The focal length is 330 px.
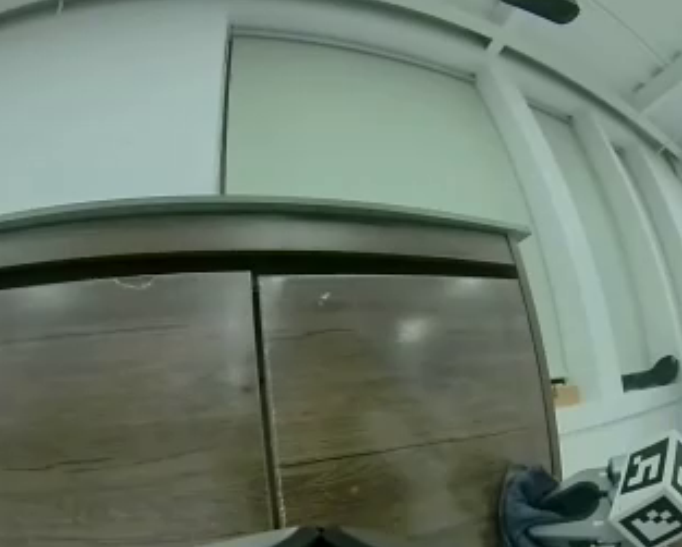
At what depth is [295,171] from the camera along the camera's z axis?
1291mm

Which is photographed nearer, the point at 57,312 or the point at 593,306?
the point at 57,312

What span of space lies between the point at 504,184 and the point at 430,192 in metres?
0.506

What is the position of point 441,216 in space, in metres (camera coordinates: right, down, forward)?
(0.132, -0.078, 0.443)

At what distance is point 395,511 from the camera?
275mm

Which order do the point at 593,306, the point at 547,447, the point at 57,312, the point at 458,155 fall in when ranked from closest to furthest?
the point at 57,312, the point at 547,447, the point at 593,306, the point at 458,155

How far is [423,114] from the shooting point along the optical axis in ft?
5.577

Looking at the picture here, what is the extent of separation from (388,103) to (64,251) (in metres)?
1.678

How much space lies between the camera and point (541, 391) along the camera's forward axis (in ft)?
1.279

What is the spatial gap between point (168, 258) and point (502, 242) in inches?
17.46

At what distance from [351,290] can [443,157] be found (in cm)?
142.8

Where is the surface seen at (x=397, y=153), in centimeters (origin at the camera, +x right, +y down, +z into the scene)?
(25.2, -53.9, 149.8)

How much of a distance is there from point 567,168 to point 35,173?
2731 mm

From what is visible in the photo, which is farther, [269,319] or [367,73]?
[367,73]

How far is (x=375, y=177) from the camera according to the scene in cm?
139.2

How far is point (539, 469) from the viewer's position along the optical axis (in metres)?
0.334

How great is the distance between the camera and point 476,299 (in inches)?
16.40

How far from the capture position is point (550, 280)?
1.474m

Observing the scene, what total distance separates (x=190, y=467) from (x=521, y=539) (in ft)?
1.243

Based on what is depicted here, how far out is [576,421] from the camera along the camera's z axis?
1.041 m

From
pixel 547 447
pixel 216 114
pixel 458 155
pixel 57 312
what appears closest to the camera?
pixel 57 312

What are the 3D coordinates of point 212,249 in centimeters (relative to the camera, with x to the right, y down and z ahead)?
(-13.5, -3.0, 33.9)

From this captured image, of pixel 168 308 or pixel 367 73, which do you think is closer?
pixel 168 308
